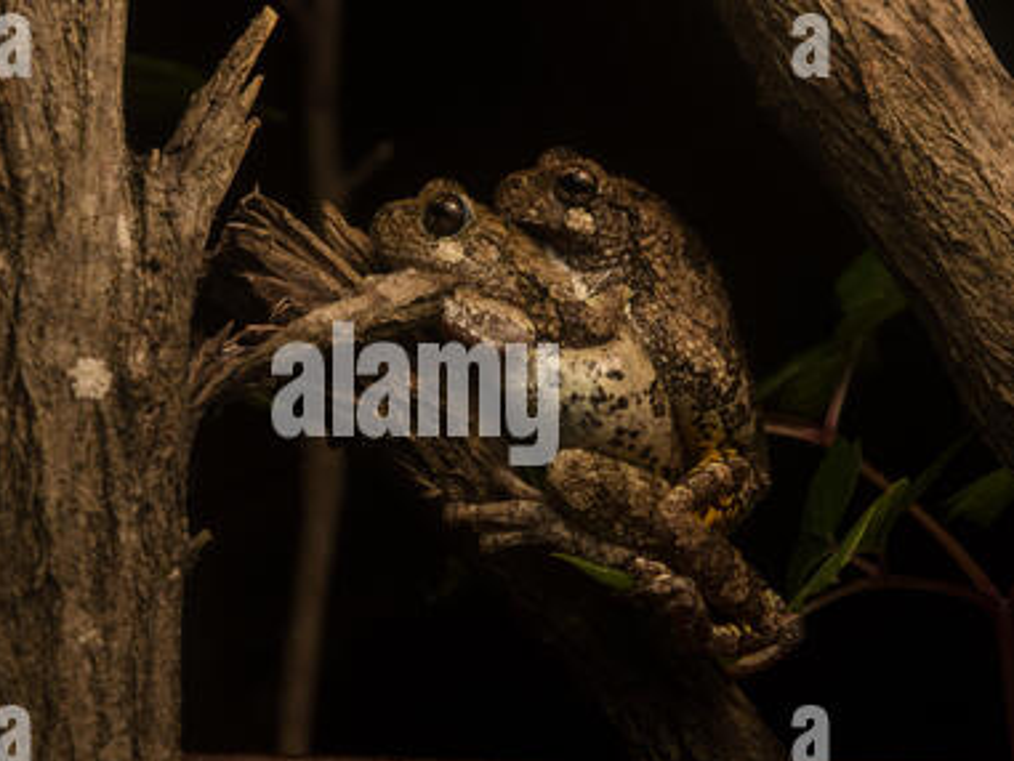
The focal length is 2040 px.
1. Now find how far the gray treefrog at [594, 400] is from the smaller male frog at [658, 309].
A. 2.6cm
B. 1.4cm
B
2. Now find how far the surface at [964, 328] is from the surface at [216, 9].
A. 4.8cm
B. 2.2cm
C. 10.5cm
C
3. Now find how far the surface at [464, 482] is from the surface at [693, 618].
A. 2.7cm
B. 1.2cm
A
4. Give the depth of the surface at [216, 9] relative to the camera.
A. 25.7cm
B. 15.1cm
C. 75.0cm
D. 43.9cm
A
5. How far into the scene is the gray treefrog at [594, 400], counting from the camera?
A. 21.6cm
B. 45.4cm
A
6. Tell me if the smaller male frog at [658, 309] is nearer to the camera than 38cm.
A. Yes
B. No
A
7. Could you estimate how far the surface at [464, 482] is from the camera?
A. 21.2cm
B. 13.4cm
A
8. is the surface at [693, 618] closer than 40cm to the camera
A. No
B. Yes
B
